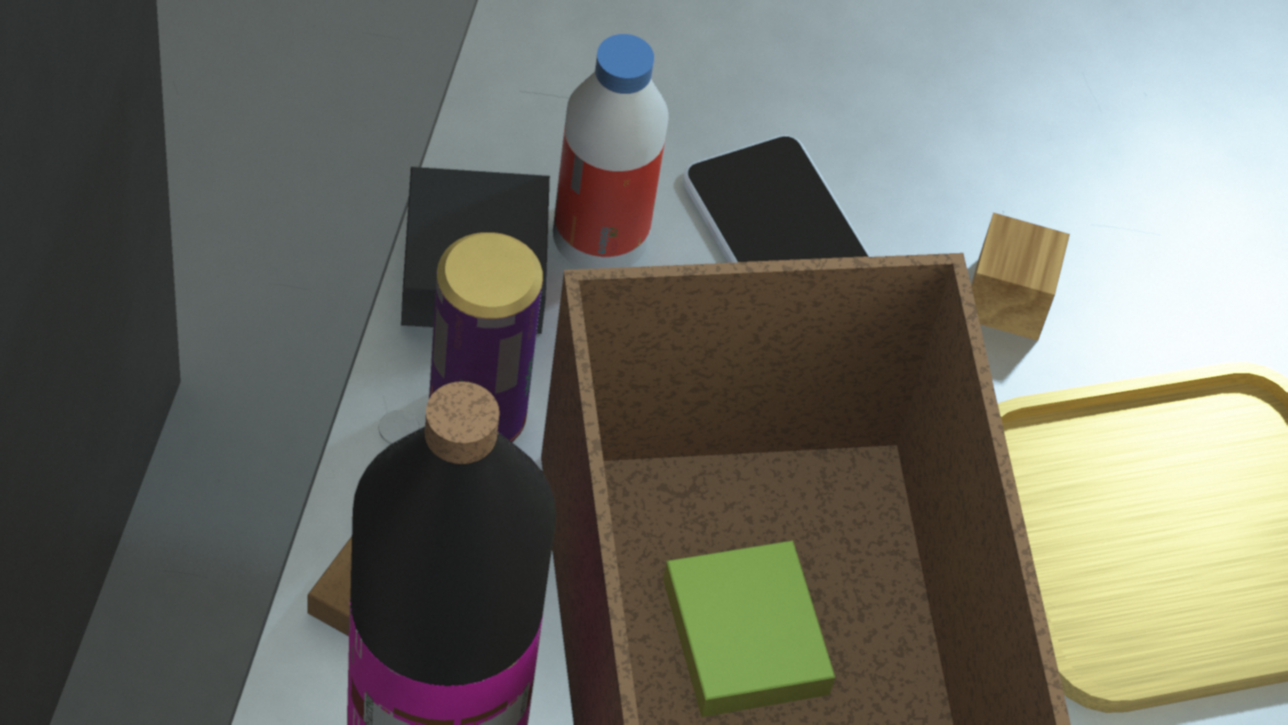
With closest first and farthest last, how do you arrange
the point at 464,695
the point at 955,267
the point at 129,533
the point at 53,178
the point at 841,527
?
the point at 464,695 < the point at 955,267 < the point at 841,527 < the point at 53,178 < the point at 129,533

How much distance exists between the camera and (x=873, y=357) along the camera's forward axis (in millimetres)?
1499

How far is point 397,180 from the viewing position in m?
2.65

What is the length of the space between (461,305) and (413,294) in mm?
130

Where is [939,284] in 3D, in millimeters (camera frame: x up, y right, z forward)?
(39, 148, 1451)

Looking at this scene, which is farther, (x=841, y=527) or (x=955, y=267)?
(x=841, y=527)

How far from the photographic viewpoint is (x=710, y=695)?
4.771ft

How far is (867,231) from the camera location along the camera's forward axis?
165.9 cm

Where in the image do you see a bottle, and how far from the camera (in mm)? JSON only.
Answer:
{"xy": [611, 158], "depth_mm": 1540}

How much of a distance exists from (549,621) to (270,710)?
0.15 metres

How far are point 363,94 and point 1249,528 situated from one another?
1327 mm

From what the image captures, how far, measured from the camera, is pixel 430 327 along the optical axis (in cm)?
159.1

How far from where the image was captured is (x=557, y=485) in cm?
148.0

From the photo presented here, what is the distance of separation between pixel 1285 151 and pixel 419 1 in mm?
1230

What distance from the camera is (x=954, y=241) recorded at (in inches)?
65.39

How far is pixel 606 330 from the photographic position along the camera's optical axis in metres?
1.45

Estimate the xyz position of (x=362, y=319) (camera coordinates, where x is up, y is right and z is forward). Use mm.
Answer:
(38, -249, 2562)

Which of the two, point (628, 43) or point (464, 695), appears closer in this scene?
point (464, 695)
